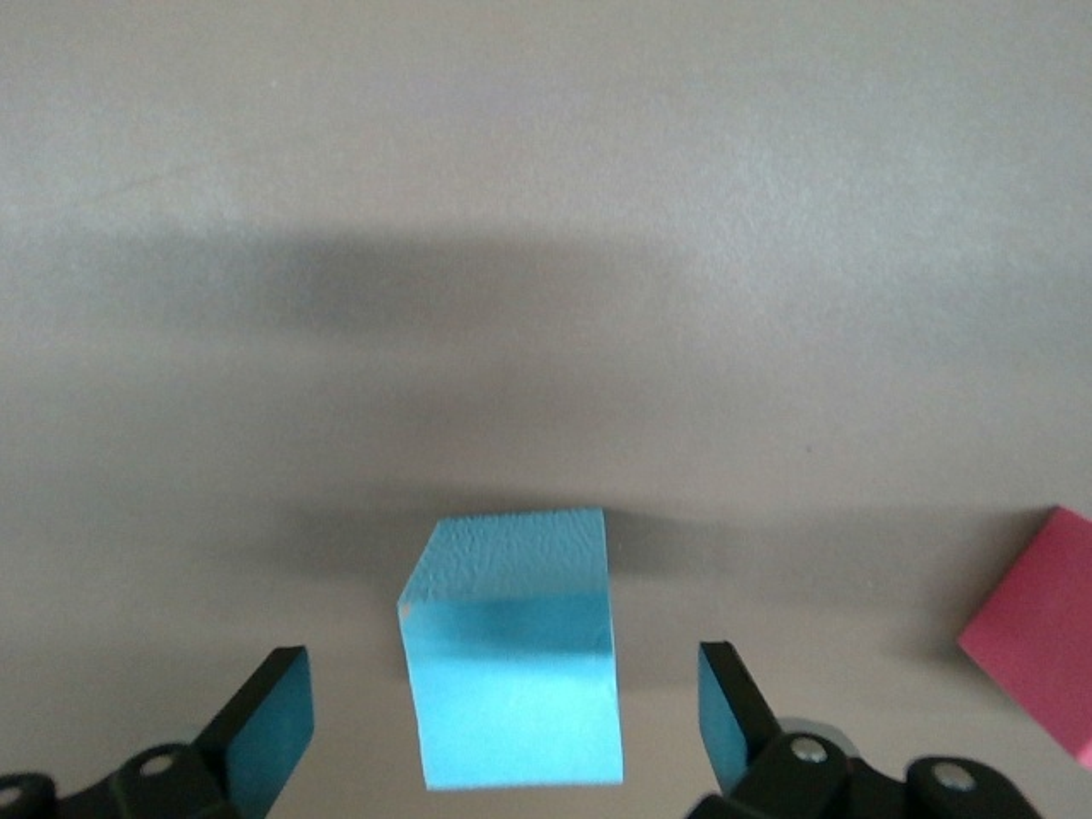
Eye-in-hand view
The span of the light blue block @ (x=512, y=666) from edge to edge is 6 cm.
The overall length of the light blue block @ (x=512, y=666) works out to 8 cm.
